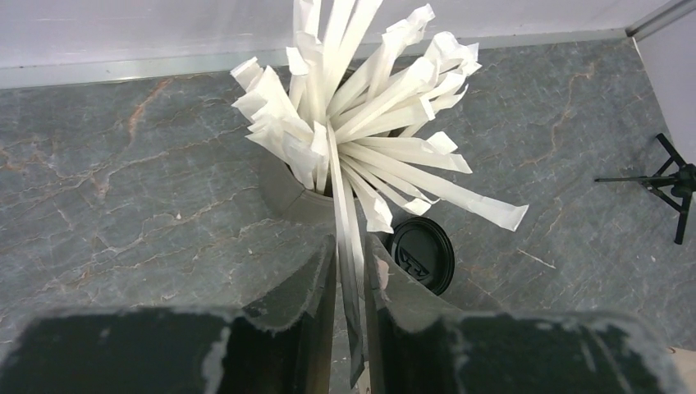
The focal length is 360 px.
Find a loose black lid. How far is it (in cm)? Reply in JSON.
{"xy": [420, 255], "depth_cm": 42.0}
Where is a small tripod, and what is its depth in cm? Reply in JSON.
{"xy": [665, 176], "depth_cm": 56.8}
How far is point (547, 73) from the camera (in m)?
0.56
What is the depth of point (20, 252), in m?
0.32
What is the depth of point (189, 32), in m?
0.37
